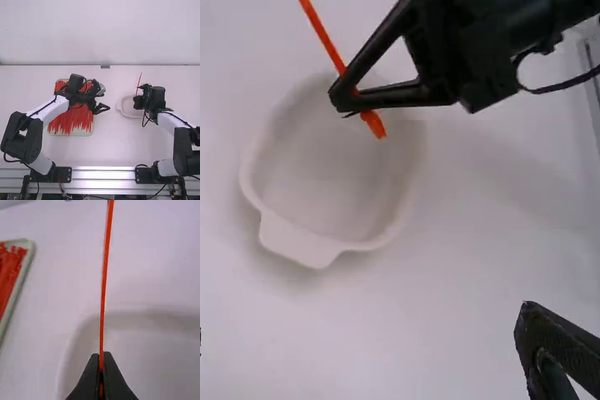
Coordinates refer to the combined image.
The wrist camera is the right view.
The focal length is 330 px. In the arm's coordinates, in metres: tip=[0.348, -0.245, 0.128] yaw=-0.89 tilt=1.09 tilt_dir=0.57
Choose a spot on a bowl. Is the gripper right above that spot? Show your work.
Bowl: at (329, 192)
Spot straight below the gripper: (311, 384)
Offset right in the image ≈ 0.005 m
Offset up in the image ≈ 0.160 m
Image right, in the arm's axes = (cos(yaw), sin(yaw)) = (cos(-0.89), sin(-0.89)) = (0.629, -0.777)
Image up, in the arm's axes = (-sin(yaw), cos(yaw)) = (0.777, 0.629)
Move = offset right · image right + offset up · image up = 0.005 · (0.629, -0.777) + 0.160 · (0.777, 0.629) = (0.127, 0.097) m
Goal = tip + move = (0.348, -0.245) + (0.127, 0.097) = (0.475, -0.148) m
Length of the move = √(0.127² + 0.097²) = 0.160 m
Lined up (within 0.02 m)? 0.160 ≥ 0.02, so no
